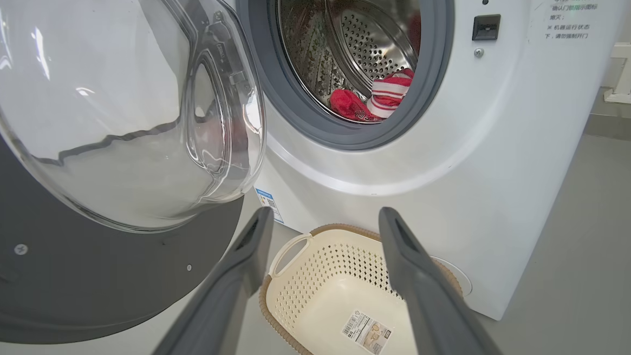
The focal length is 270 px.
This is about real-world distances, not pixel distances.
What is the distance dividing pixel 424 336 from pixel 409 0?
0.716 meters

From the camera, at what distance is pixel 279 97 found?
0.503 metres

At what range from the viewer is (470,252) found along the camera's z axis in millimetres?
394

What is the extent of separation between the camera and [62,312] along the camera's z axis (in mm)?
194

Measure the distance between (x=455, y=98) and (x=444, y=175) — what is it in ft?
0.320

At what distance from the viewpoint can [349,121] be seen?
53.7 centimetres

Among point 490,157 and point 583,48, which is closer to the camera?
point 583,48

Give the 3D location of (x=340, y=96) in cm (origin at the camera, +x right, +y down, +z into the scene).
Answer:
(4.6, -15.2, 51.2)

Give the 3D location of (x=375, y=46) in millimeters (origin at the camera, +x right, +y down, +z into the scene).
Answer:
(158, -346, 720)

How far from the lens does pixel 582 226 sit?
58.4 centimetres

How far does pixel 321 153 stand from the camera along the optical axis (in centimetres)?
51.0

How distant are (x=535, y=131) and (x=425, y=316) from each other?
286 mm

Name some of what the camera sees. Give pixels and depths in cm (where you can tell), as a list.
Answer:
- glass bowl [118,102]
- basket [307,286]: 55.9 cm

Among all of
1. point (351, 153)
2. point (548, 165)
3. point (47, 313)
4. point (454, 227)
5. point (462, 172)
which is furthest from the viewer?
point (351, 153)

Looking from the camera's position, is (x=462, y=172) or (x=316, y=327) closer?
(x=462, y=172)

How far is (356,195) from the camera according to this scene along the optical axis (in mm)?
482

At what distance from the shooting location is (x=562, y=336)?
41.7 centimetres

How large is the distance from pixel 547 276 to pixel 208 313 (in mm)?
687
